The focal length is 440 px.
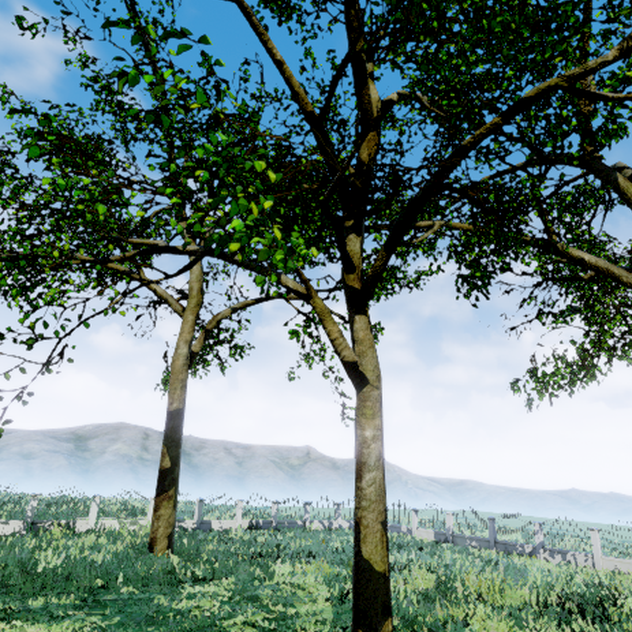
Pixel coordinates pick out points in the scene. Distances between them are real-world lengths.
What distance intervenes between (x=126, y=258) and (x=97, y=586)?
1174cm

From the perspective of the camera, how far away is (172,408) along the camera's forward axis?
2180cm

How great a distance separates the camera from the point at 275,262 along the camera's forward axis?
4.66 meters

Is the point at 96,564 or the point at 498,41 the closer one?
the point at 498,41

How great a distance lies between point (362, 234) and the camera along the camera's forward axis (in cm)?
1154

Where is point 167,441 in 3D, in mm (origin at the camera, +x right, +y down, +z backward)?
(-7173, 6062, -21376)

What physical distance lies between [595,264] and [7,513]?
3758cm

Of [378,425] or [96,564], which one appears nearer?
[378,425]

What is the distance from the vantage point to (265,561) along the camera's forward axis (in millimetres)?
20489

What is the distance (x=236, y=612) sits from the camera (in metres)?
13.3

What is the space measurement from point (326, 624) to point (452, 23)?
57.8 feet

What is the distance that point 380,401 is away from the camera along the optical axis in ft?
31.9

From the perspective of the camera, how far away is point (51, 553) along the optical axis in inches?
679

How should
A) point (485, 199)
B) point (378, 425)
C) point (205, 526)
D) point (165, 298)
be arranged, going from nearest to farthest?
point (378, 425) < point (485, 199) < point (165, 298) < point (205, 526)

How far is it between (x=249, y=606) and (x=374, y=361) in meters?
9.41

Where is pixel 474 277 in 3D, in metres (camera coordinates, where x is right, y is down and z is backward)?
(4.95, -1.20, -13.48)

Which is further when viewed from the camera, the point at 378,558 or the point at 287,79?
the point at 287,79

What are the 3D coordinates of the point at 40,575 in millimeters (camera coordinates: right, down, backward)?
(-9363, 8816, -15178)

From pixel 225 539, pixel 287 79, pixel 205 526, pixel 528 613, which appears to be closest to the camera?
pixel 287 79

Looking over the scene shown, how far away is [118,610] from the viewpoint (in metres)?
12.6

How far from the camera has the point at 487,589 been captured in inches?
649

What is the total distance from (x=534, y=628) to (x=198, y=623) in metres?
9.76

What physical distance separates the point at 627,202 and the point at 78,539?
28.1 metres
